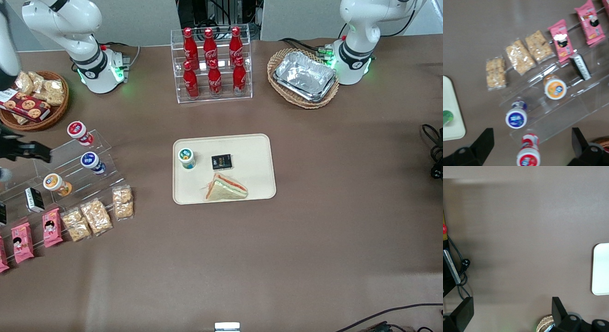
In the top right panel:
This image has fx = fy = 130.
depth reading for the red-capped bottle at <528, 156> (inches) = 12
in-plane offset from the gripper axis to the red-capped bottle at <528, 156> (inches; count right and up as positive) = -1, -6
